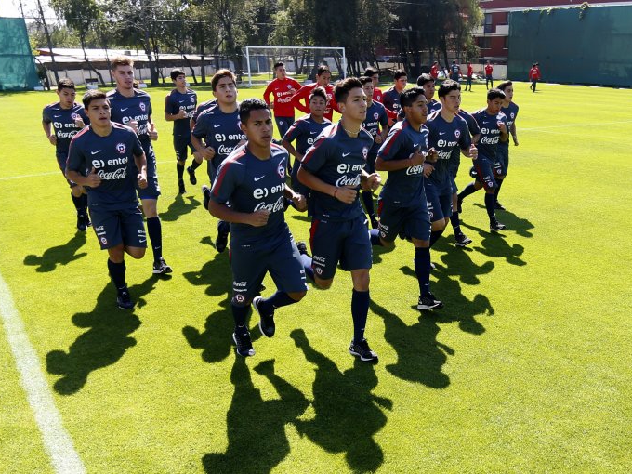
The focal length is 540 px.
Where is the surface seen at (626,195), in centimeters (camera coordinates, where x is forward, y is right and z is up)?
(1109, 658, 87)

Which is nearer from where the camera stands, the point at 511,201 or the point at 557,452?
the point at 557,452

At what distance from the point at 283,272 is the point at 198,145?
375 centimetres

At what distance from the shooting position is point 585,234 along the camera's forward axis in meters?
8.73

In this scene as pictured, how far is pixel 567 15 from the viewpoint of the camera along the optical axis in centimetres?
4927

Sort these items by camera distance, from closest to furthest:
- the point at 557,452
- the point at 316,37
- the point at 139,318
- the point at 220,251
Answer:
the point at 557,452, the point at 139,318, the point at 220,251, the point at 316,37

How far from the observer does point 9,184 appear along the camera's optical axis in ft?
41.7

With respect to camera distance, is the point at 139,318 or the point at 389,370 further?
the point at 139,318

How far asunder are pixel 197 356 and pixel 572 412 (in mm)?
3443

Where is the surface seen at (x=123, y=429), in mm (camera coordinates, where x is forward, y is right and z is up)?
(4312, -1500, -1506)

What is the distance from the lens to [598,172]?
43.3 ft

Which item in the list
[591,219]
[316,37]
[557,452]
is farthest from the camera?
[316,37]

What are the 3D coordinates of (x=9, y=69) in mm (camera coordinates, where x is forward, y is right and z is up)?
(43238, -23625, 12973)

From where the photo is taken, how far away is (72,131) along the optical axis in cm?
949

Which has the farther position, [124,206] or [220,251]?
[220,251]

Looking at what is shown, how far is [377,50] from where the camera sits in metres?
68.4

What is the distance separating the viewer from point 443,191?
7067 mm

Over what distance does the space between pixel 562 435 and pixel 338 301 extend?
3.06m

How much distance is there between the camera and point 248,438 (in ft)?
13.7

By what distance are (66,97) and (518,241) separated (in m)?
7.73

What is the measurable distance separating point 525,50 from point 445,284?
53.6m

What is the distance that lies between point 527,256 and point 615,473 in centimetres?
453

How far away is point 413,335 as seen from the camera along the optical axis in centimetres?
567
